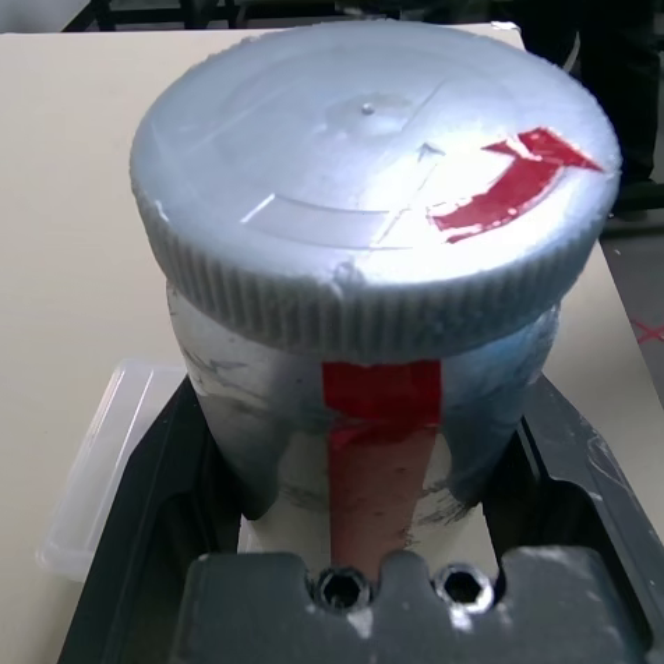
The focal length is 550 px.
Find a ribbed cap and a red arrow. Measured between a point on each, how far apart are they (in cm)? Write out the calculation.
Ribbed cap: pixel (363, 193), depth ≈ 5.9 cm
Red arrow: pixel (540, 152), depth ≈ 6.1 cm
Difference in the image plane ≈ 2.1 cm
Depth difference = 6.1 - 5.9 = 0.2 cm
Straight-line distance = sqrt(difference in the image plane^2 + depth difference^2) = sqrt(2.1^2 + 0.2^2) = 2.1 cm
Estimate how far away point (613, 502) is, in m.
0.07
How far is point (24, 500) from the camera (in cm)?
24.2
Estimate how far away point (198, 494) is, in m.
0.08
